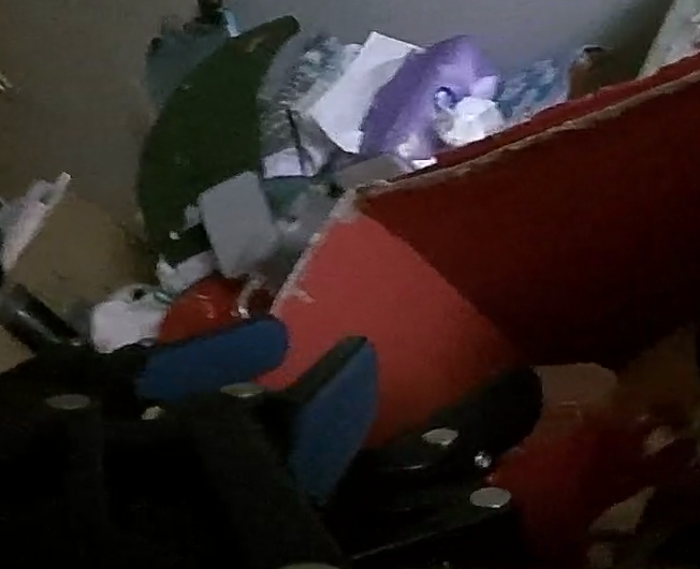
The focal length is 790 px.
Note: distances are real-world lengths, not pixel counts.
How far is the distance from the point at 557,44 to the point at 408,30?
0.173m

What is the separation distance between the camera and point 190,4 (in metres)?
1.003

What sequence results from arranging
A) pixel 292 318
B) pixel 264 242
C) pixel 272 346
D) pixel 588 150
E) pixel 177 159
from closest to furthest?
pixel 588 150 → pixel 272 346 → pixel 292 318 → pixel 264 242 → pixel 177 159

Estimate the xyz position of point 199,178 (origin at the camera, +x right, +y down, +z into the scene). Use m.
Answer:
(-0.142, -0.094, 0.738)

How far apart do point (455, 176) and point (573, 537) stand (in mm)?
127

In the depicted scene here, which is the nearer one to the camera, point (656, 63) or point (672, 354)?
point (672, 354)

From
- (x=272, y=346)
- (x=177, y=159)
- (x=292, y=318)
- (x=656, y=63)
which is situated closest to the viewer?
(x=272, y=346)

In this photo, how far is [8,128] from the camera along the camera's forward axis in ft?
5.919

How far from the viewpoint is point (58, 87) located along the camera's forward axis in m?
1.441

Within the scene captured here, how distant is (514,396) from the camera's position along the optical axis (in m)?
0.180

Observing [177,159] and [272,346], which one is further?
[177,159]

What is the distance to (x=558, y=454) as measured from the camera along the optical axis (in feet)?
0.857

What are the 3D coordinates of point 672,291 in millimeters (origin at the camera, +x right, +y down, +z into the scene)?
(109, 4, 258)

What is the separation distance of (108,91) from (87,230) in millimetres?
261

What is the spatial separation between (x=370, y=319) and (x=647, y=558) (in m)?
0.152

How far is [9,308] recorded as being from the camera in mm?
937

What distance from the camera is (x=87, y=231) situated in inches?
48.53

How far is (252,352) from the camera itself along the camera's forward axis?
0.250m

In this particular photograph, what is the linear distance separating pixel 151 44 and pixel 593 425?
3.211ft

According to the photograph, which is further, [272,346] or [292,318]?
[292,318]

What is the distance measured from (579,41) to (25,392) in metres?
0.647

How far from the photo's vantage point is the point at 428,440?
0.516 feet

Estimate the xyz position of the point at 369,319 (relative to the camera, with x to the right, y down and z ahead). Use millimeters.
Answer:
(8, 14, 319)
